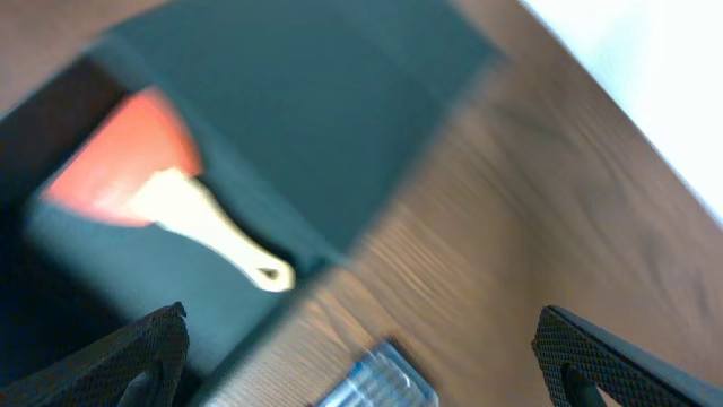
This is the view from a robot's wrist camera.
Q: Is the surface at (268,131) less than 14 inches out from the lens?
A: yes
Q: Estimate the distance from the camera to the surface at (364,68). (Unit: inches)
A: 12.1 inches
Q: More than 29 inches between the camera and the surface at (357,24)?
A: no
